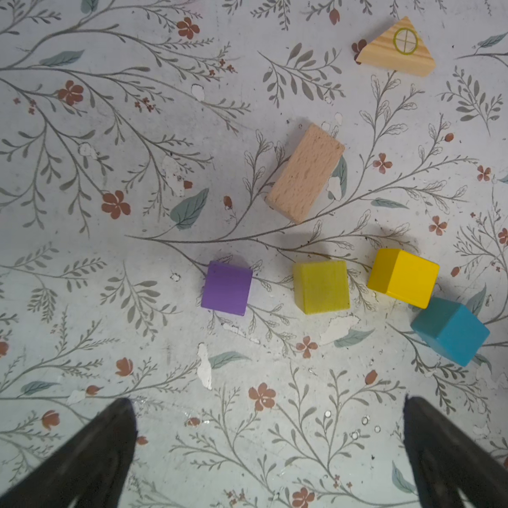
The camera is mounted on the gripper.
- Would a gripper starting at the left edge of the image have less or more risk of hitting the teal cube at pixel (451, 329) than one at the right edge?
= less
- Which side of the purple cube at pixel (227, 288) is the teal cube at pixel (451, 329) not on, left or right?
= left
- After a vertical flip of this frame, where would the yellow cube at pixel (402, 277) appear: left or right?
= right
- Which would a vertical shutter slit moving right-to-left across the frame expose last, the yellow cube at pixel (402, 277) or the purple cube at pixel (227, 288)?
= the purple cube
